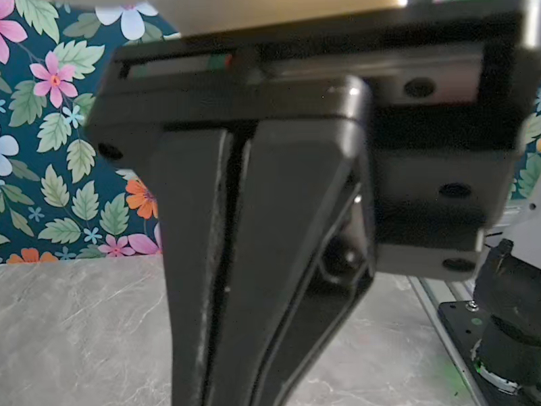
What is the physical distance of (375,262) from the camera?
142 mm

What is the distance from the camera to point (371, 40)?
10.7 centimetres

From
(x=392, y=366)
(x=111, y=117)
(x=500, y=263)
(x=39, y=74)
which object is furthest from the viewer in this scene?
(x=39, y=74)

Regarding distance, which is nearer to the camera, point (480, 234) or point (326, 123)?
point (326, 123)

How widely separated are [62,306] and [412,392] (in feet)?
1.508

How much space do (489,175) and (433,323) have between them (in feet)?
1.717

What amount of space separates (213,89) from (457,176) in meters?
0.060

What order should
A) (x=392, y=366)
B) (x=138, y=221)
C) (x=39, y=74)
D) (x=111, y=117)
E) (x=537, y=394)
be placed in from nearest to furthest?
(x=111, y=117) → (x=537, y=394) → (x=392, y=366) → (x=39, y=74) → (x=138, y=221)

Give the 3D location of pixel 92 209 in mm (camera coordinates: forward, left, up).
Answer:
(733, 304, -9)

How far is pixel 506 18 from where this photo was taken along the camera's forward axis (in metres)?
0.102

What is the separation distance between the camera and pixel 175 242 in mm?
104

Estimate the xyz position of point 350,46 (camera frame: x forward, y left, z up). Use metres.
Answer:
(0.109, -0.015, 0.030)

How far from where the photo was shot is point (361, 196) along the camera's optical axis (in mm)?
112

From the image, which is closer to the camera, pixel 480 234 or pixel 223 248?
pixel 223 248

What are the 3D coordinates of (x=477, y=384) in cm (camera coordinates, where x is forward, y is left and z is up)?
(52.2, -21.1, -18.2)

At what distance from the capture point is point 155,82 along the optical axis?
118 millimetres

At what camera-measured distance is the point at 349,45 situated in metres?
0.109

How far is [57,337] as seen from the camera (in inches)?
21.61

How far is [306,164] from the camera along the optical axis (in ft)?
0.318

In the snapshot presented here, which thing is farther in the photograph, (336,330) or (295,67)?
(336,330)

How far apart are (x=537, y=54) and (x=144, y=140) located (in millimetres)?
83

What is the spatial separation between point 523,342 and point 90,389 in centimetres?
44.9

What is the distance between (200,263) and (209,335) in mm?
15
